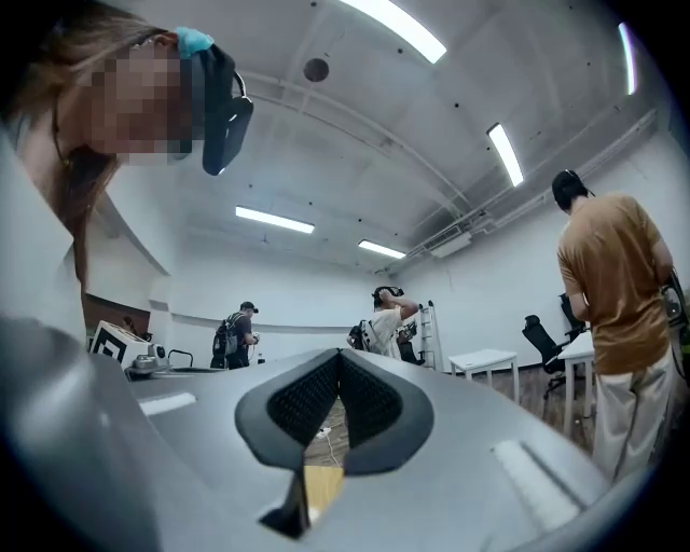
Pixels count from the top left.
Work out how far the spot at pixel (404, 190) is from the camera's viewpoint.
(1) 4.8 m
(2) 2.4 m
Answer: 2
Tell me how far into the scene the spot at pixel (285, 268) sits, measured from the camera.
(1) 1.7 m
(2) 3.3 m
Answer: 2
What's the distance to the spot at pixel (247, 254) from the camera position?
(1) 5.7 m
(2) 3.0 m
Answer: 2
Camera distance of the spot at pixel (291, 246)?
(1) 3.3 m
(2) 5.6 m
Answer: 1
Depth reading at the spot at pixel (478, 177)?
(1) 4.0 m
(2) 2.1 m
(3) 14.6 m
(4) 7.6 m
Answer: 2
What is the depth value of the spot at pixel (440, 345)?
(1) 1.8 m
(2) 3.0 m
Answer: 2
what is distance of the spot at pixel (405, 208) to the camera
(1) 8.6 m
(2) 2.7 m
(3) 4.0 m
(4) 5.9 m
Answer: 2
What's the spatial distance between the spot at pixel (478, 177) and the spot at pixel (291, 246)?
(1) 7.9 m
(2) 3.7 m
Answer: 2
